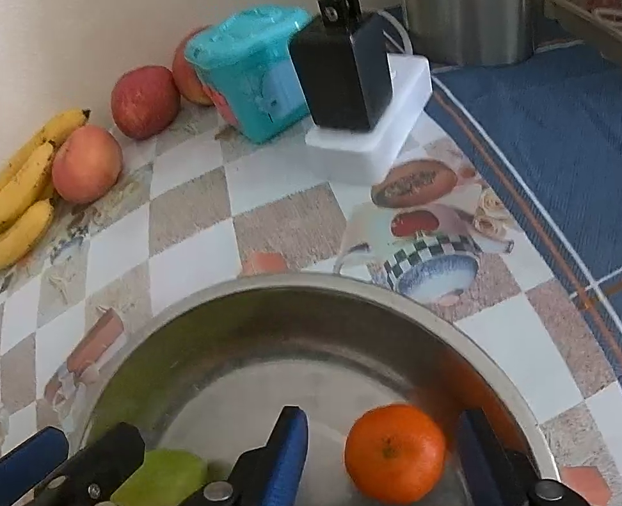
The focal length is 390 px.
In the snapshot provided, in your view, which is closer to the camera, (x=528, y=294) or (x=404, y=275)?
(x=528, y=294)

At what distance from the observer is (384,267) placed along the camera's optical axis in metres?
0.205

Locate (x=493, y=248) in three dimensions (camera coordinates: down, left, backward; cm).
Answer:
(-0.5, -9.6, -19.3)

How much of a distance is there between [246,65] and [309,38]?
0.234 feet

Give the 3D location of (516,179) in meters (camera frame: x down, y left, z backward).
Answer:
(-0.049, -0.122, -0.214)

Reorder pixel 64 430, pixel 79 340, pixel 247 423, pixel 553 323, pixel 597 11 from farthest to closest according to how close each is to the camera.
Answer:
pixel 597 11 → pixel 79 340 → pixel 64 430 → pixel 247 423 → pixel 553 323

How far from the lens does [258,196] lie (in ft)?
0.868

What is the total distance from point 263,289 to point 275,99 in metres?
0.157

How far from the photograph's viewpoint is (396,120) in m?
0.238

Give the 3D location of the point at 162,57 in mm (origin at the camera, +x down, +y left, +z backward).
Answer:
(-227, 176, -391)

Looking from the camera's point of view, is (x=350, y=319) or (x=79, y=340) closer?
(x=350, y=319)

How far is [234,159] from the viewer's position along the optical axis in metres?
0.297

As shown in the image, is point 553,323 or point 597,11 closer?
point 553,323

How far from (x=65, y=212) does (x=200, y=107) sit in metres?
0.175

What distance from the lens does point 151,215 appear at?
0.291m

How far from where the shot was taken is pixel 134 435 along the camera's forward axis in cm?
13.1

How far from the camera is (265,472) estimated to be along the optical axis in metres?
0.080

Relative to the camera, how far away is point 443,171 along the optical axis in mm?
233

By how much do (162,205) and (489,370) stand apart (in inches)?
10.20

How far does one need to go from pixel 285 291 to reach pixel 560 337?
0.436 feet

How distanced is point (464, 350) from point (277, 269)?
4.69 inches

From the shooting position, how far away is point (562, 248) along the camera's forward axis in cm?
18.0

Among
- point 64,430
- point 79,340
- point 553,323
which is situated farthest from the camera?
point 79,340
